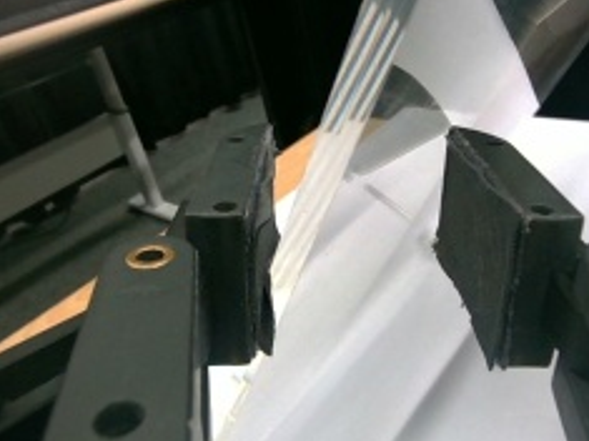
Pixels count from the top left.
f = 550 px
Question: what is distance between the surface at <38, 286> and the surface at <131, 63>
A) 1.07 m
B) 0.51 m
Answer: A) 1.07 m

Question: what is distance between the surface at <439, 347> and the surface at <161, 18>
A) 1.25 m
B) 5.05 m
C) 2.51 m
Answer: A) 1.25 m

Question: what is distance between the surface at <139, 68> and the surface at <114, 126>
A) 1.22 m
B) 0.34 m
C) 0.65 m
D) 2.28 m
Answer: C) 0.65 m

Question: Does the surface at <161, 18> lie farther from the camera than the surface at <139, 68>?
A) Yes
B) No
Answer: B) No

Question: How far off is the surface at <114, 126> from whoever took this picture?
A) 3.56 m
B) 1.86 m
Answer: B) 1.86 m

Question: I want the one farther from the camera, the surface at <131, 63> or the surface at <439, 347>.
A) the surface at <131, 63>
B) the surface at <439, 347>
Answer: A) the surface at <131, 63>

